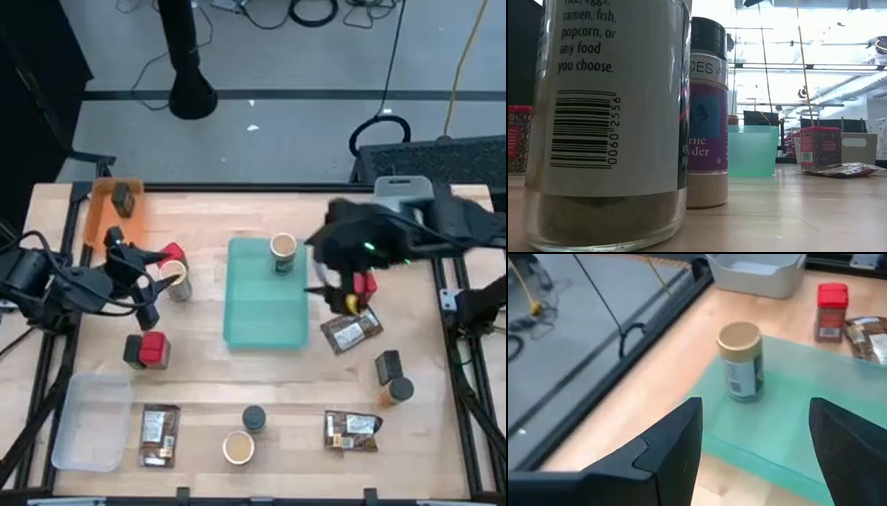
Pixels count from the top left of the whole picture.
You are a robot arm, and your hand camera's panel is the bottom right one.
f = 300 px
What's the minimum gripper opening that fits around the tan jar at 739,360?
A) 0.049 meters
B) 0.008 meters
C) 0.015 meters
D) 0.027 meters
A
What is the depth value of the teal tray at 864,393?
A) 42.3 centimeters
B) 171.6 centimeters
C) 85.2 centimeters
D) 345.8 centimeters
A
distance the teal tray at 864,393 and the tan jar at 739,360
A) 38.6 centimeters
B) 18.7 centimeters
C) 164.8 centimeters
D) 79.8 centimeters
B
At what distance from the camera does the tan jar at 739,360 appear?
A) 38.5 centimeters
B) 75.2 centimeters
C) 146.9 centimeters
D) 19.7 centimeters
A
